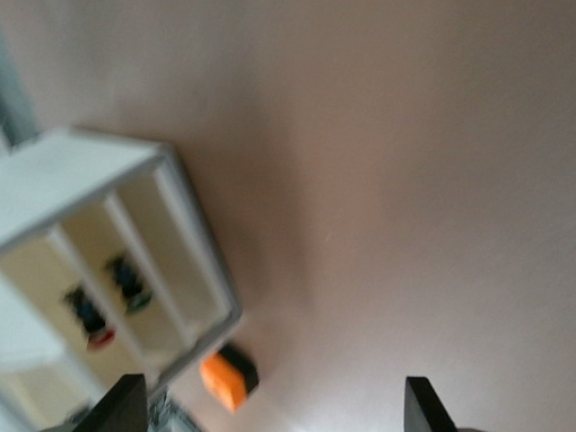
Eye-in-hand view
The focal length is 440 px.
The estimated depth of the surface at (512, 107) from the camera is 22.8 centimeters.
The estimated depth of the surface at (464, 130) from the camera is 25.3 centimeters.
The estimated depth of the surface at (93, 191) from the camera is 46.7 centimeters.
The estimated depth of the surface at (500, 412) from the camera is 35.8 centimeters.
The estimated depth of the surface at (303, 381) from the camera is 62.8 centimeters.
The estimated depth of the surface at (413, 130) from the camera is 27.8 centimeters.
